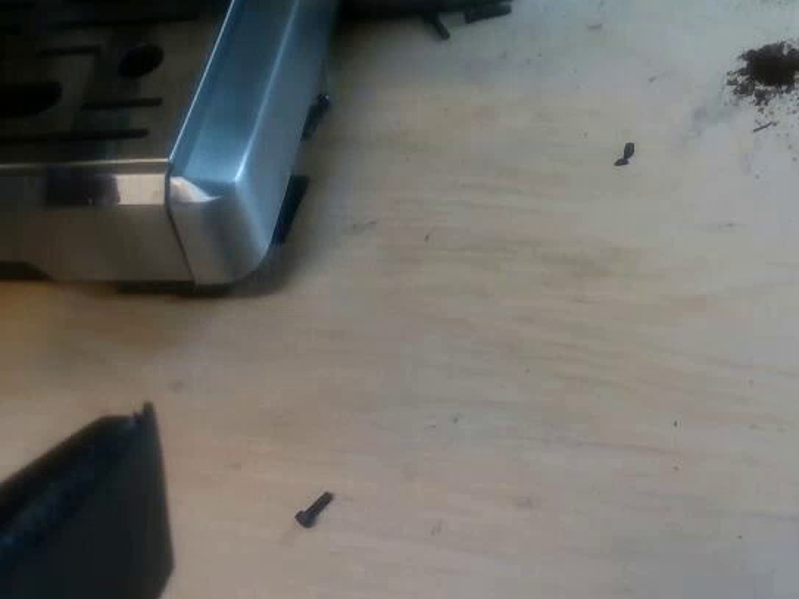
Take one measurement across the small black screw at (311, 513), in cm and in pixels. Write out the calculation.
Actual span: about 1.4 cm
Opposite edges: (300, 525), (332, 493)
Apparent span = sqrt((332 - 300)^2 + (525 - 493)^2) = 45 px
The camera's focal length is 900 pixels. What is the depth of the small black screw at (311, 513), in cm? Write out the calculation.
Distance = focal length * actual span / apparent span = 900 * 1.4 / 45 = 28.0 cm
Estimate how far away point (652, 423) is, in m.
0.301
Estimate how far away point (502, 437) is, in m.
0.307
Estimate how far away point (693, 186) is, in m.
0.358
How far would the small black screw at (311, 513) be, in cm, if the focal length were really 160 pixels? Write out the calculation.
Distance = focal length * actual span / apparent span = 160 * 1.4 / 45 = 5.0 cm
